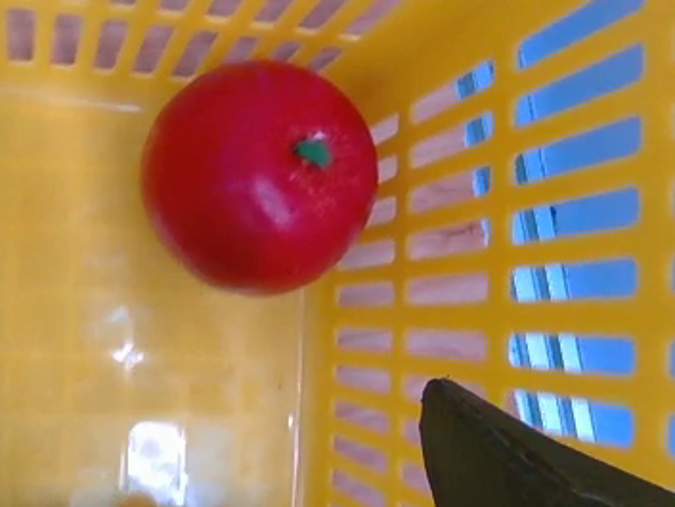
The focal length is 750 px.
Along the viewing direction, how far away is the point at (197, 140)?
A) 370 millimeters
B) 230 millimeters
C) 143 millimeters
B)

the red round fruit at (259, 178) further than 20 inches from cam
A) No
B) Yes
A)

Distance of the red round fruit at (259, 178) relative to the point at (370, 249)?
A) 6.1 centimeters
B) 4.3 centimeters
A)

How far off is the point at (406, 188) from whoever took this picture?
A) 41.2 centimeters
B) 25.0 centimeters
B)

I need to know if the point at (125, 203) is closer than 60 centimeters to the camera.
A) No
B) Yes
B)

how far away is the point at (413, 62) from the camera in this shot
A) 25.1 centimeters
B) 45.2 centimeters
A)

